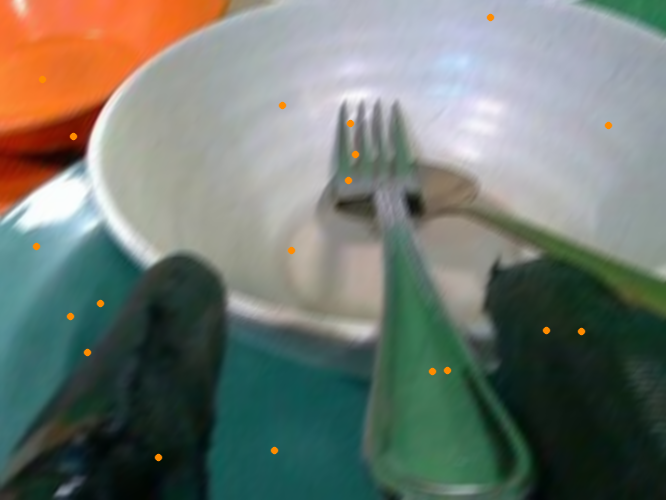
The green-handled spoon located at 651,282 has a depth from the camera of 0.114 m.
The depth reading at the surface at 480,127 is 0.206 m.
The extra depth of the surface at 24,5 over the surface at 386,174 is 0.113 m.
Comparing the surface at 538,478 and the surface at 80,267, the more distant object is the surface at 80,267.
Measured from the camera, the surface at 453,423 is 0.087 m away.
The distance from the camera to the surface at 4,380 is 0.173 m.
